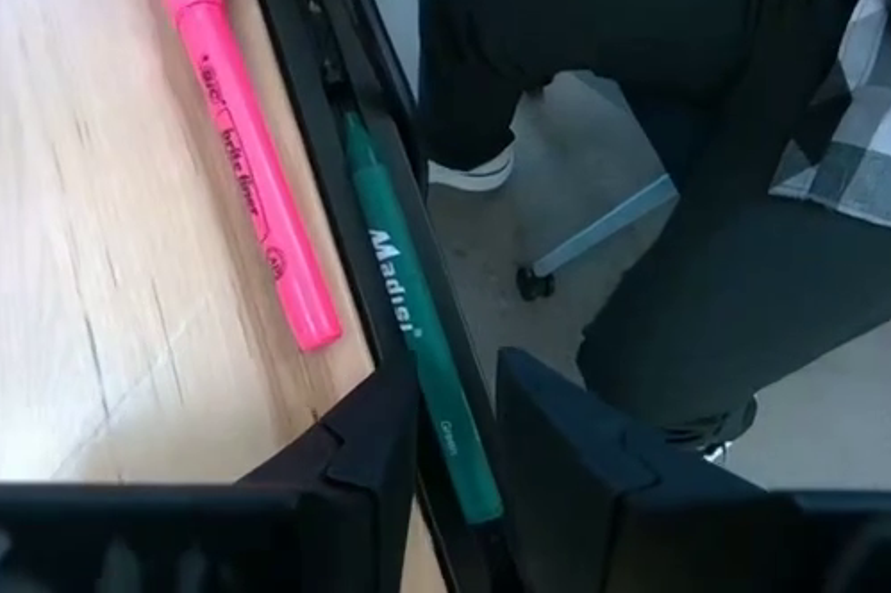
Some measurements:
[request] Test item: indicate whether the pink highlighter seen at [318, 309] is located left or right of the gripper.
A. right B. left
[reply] B
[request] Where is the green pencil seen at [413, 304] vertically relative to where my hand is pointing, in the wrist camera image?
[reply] up by 0.4 in
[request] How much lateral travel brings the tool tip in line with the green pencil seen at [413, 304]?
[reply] left by 0.4 in
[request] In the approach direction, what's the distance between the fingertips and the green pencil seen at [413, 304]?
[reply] 0.4 in
